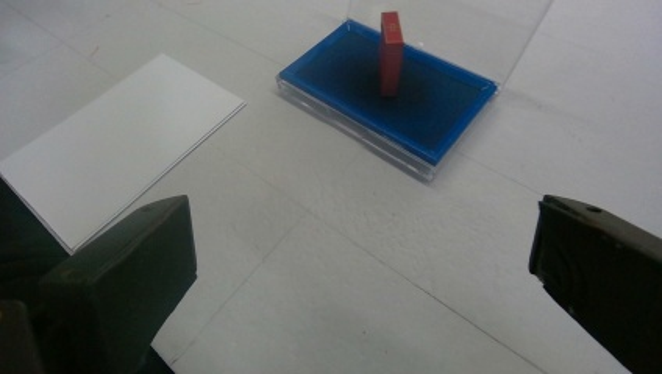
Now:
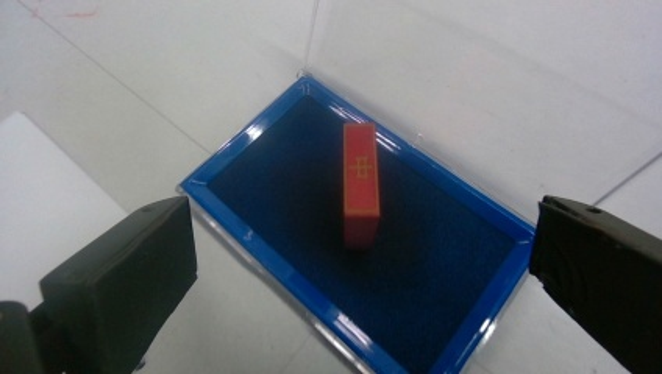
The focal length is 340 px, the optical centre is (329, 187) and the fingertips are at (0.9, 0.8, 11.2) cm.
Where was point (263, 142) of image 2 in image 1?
[326, 53]
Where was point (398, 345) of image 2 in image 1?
[416, 135]
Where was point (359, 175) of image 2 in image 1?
[391, 30]
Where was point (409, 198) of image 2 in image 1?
[416, 74]
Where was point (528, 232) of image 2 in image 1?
[486, 83]
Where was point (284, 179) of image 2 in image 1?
[341, 69]
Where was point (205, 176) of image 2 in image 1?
[293, 70]
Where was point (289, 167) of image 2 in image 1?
[343, 63]
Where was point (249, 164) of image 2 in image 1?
[318, 63]
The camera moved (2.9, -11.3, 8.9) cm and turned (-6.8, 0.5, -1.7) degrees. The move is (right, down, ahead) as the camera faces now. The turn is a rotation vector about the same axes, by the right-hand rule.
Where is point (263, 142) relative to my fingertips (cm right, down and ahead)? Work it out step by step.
In image 1: (326, 53)
Lens distortion: small
Corrected for the turn = (326, 53) rotated by (6.8, -0.5, 1.7) degrees = (328, 4)
Disparity in y = 4 - 142 = -138 px
Pixels from centre = 4 - 187 = -183 px
Depth = (focal length · move down - pixels from centre · move ahead) / disparity = (340 · (-11.3) - (-183) · 8.9) / (-138) = (-3842 - (-1628.7)) / (-138) = -2213.3 / (-138) = 16.0 cm
Right of the camera = (x - centre x) · depth / focal length = (263 - 329) · 16.0 / 340 = -3.1 cm
Down from the camera = (y - centre y) · depth / focal length = (142 - 187) · 16.0 / 340 = -2.1 cm
From the fingertips = (right, down, depth) - fingertips = (-3.1, -2.1, 16.0) - (0.9, 0.8, 11.2) = (-4.0, -2.9, 4.8) cm
Between the fingers? no
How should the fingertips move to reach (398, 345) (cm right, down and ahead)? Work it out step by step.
In image 1: (416, 135)
Lens distortion: small
Corrected for the turn = (416, 135) rotated by (6.8, -0.5, 1.7) degrees = (417, 96)
Disparity in y = 96 - 345 = -249 px
Pixels from centre = 96 - 187 = -91 px
Depth = (focal length · move down - pixels from centre · move ahead) / disparity = (340 · (-11.3) - (-91) · 8.9) / (-249) = (-3842 - (-809.9)) / (-249) = -3032.1 / (-249) = 12.2 cm
Right of the camera = (x - centre x) · depth / focal length = (398 - 329) · 12.2 / 340 = 2.5 cm
Down from the camera = (y - centre y) · depth / focal length = (345 - 187) · 12.2 / 340 = 5.7 cm
From the fingertips = (right, down, depth) - fingertips = (2.5, 5.7, 12.2) - (0.9, 0.8, 11.2) = (1.6, 4.9, 1.0) cm
Between the fingers? no
